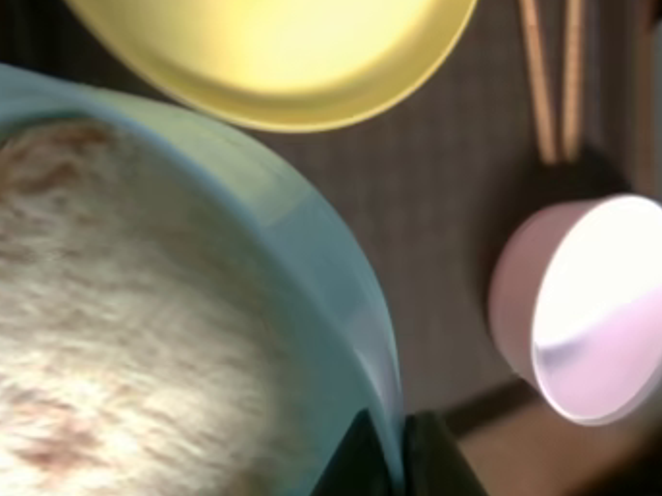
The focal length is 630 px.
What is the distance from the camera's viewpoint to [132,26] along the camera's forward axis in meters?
0.217

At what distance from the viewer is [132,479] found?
0.140 meters

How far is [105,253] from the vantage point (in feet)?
0.430

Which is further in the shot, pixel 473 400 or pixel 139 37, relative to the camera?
pixel 473 400

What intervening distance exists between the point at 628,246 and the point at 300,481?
27.1cm

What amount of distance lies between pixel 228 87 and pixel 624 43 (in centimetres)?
23.8

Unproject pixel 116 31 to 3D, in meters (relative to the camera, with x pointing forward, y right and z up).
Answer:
(0.210, -0.070, 0.071)

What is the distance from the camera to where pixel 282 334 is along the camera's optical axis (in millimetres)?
128

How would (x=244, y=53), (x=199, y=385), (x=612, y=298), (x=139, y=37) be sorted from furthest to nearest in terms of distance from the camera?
1. (x=612, y=298)
2. (x=244, y=53)
3. (x=139, y=37)
4. (x=199, y=385)

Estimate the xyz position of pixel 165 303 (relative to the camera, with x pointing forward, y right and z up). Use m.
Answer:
(0.134, -0.034, -0.011)

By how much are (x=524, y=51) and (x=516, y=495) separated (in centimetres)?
25.9

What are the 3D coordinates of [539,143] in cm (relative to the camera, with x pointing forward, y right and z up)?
(32.6, 11.2, 5.6)

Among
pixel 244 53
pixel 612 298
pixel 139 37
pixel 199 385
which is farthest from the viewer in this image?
pixel 612 298

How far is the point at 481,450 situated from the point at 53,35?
29.2 cm

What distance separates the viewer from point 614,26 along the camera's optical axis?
335mm

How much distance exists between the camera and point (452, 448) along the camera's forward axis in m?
0.077

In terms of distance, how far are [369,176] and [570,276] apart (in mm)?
145

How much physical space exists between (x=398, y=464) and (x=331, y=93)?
20.2cm

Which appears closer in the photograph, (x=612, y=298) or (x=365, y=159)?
(x=365, y=159)

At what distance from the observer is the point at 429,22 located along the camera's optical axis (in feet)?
0.880

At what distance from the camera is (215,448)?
13.7 centimetres

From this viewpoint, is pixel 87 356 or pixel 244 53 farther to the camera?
pixel 244 53

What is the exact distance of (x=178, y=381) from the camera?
13.6 cm
